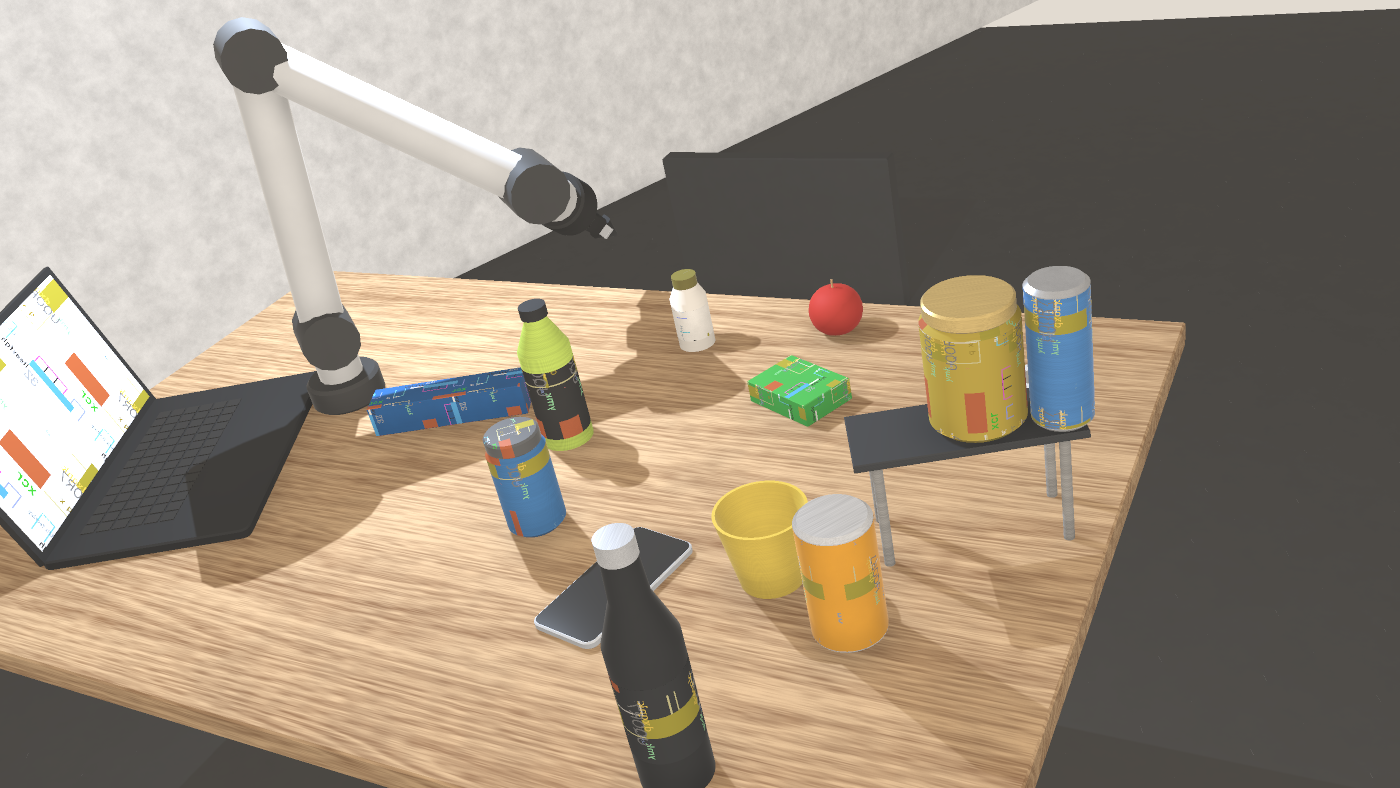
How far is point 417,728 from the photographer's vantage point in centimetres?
109.4

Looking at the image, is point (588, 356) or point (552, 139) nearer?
point (588, 356)

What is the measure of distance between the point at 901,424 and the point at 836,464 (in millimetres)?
180

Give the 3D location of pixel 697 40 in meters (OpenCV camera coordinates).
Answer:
(-0.009, -1.265, 4.601)

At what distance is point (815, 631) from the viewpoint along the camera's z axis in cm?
108.0

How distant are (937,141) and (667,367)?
3193mm

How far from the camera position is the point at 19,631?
4.356ft

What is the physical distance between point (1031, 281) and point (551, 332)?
544mm

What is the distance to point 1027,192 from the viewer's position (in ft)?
13.134

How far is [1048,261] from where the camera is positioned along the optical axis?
3.589 m

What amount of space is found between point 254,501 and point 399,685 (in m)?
0.399

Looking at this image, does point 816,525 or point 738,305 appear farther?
point 738,305

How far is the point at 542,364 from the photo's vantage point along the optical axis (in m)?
1.375

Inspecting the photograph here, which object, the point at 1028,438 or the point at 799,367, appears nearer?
the point at 1028,438

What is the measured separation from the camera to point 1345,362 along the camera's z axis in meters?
2.911

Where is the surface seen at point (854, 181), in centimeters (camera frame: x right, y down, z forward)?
(40.5, -55.7, 336.7)

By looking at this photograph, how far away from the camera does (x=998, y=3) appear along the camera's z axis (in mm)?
5543
